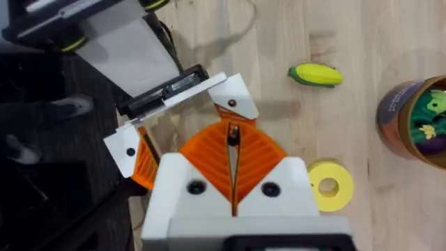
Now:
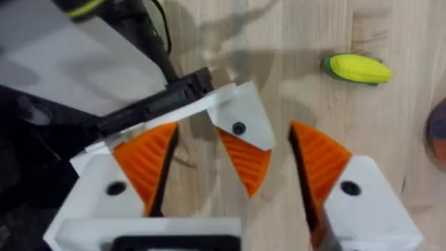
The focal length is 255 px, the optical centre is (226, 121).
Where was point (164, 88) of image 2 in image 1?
[178, 75]
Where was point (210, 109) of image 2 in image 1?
[210, 89]
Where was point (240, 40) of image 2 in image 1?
[225, 57]
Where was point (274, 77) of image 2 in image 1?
[254, 84]
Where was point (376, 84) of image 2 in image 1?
[333, 85]
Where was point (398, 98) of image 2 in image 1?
[351, 96]
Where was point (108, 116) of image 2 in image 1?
[138, 97]
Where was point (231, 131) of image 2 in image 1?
[226, 105]
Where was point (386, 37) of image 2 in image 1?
[335, 51]
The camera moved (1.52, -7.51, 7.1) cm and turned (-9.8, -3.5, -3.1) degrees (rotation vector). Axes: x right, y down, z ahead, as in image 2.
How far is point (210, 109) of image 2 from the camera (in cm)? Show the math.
In image 1: (210, 89)
Lens distortion: small
Corrected for the turn = (210, 89) rotated by (9.8, 3.5, 3.1) degrees = (228, 43)
Disparity in y = 43 - 109 = -66 px
Pixels from centre = 43 - 121 = -78 px
Depth = (focal length * move down - pixels from centre * move ahead) / disparity = (255 * (-7.51) - (-78) * 7.1) / (-66) = (-1915.05 - (-553.8)) / (-66) = -1361.25 / (-66) = 20.6 cm
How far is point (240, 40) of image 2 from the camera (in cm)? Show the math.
In image 1: (225, 57)
Lens distortion: small
Corrected for the turn = (225, 57) rotated by (9.8, 3.5, 3.1) degrees = (246, 8)
Disparity in y = 8 - 40 = -32 px
Pixels from centre = 8 - 121 = -113 px
Depth = (focal length * move down - pixels from centre * move ahead) / disparity = (255 * (-7.51) - (-113) * 7.1) / (-32) = (-1915.05 - (-802.3)) / (-32) = -1112.75 / (-32) = 34.8 cm
